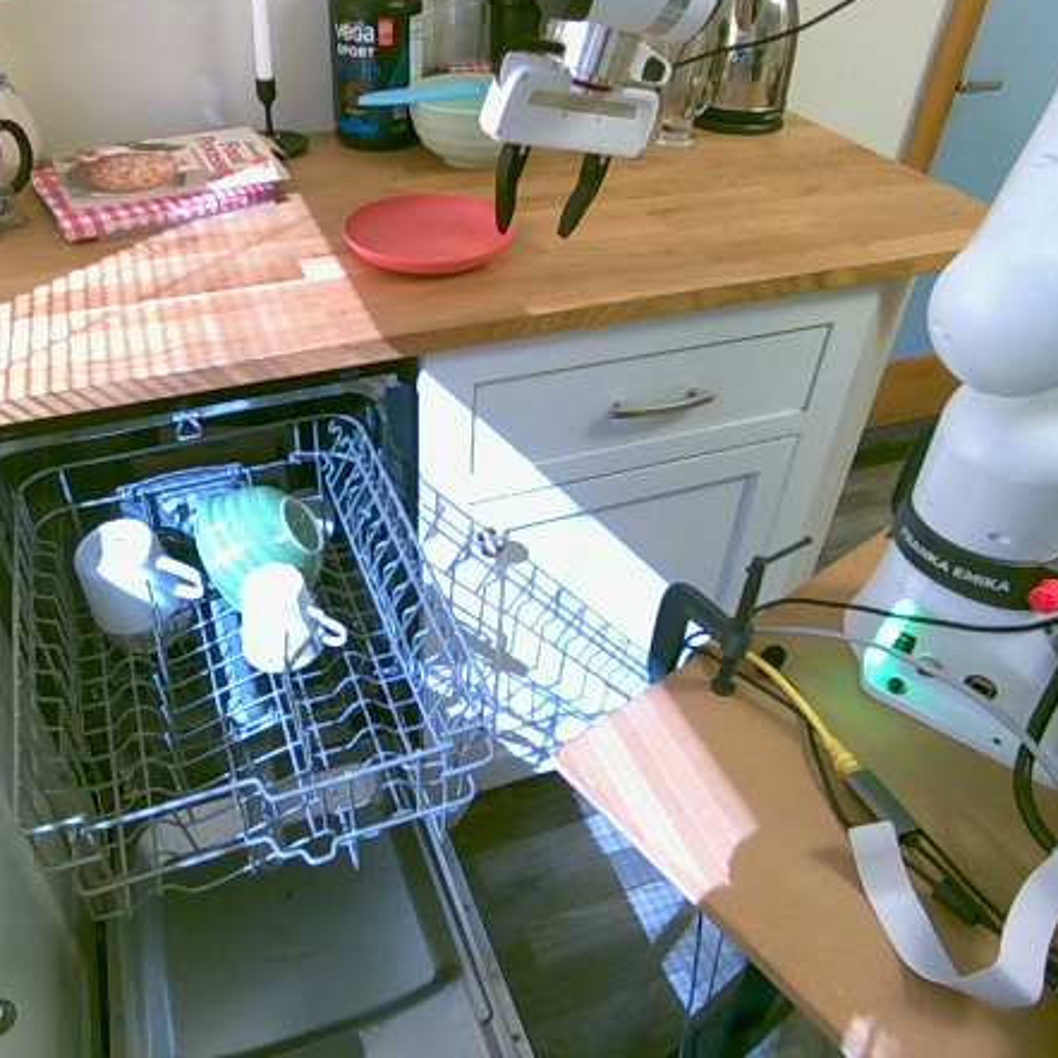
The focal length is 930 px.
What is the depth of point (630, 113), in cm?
96.8
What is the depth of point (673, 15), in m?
0.79
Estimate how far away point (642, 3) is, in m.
0.78
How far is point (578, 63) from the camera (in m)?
0.89
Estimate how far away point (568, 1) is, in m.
0.76
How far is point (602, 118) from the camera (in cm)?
95.2
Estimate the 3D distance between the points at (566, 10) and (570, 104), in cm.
15.5
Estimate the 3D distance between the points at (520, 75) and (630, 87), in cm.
12.7
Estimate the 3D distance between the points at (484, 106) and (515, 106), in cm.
3.4
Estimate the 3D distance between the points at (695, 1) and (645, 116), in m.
0.19
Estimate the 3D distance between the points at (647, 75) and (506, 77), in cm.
15.1
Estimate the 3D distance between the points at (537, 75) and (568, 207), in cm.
17.3
